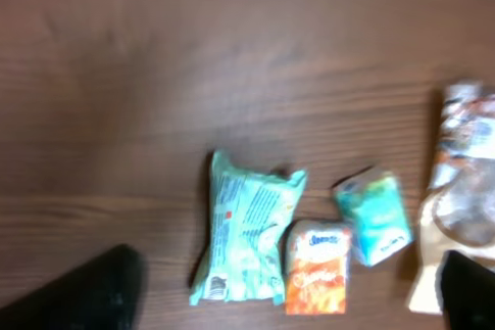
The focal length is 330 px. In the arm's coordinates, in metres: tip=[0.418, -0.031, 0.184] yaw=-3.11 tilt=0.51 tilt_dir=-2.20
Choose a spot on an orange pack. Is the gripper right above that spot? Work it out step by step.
Orange pack: at (319, 239)
Where the gripper would land: (217, 180)
Gap right in the image ≈ 0.082 m
Gap up in the image ≈ -0.053 m
Image right, in the arm's axes = (cos(yaw), sin(yaw)) = (cos(-3.11), sin(-3.11)) = (-1.000, -0.032)
Image up, in the arm's axes = (-sin(yaw), cos(yaw)) = (0.032, -1.000)
Move = gap right × image right + gap up × image up = 0.082 × (-1.000, -0.032) + (-0.053) × (0.032, -1.000) = (-0.084, 0.050) m
Target = tip + move = (0.418, -0.031) + (-0.084, 0.050) = (0.334, 0.019) m
Length of the move = √((-0.084)² + 0.050²) = 0.098 m
Lined up (within 0.02 m)? 0.098 ≥ 0.02, so no
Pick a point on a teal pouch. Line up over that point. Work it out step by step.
Teal pouch: at (253, 197)
Where the gripper would land: (217, 180)
Gap right in the image ≈ 0.026 m
Gap up in the image ≈ -0.014 m
Image right, in the arm's axes = (cos(yaw), sin(yaw)) = (cos(-3.11), sin(-3.11)) = (-1.000, -0.032)
Image up, in the arm's axes = (-sin(yaw), cos(yaw)) = (0.032, -1.000)
Move = gap right × image right + gap up × image up = 0.026 × (-1.000, -0.032) + (-0.014) × (0.032, -1.000) = (-0.026, 0.013) m
Target = tip + move = (0.418, -0.031) + (-0.026, 0.013) = (0.392, -0.018) m
Length of the move = √((-0.026)² + 0.013²) = 0.029 m
Lined up to begin with (within 0.02 m)? 0.029 ≥ 0.02, so no
